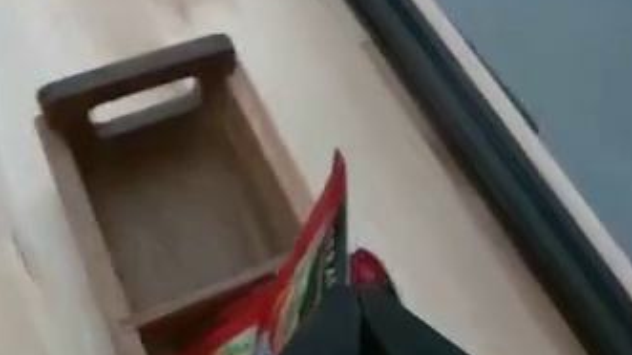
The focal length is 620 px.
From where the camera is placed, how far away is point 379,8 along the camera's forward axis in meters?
0.32

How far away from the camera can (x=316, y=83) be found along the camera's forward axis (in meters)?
0.30

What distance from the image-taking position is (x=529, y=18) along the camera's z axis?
4.967 feet

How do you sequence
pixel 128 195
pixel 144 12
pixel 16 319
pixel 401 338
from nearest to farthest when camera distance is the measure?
1. pixel 401 338
2. pixel 16 319
3. pixel 128 195
4. pixel 144 12

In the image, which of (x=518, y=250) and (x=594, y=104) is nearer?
(x=518, y=250)

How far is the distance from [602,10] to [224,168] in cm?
155.8

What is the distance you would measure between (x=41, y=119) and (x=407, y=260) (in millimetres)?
153

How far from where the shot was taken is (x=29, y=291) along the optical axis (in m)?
0.23

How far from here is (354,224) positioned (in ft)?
0.88

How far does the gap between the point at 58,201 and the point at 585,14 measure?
61.48 inches

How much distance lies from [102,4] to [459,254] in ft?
0.67

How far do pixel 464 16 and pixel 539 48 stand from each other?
188mm

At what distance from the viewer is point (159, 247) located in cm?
24.5

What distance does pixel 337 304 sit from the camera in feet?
0.32

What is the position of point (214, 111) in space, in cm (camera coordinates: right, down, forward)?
(-4.0, -2.6, 24.6)

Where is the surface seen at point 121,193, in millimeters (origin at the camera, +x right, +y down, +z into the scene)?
(-80, 7, 251)

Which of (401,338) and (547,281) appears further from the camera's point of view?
(547,281)

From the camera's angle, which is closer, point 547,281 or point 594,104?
point 547,281

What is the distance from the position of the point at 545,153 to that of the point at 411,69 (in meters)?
0.08

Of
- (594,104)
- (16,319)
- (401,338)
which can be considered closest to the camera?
(401,338)

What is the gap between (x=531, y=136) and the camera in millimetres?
304

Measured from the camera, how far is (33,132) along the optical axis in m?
0.26

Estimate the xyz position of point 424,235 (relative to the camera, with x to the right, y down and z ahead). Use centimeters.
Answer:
(4.7, 2.5, 27.1)
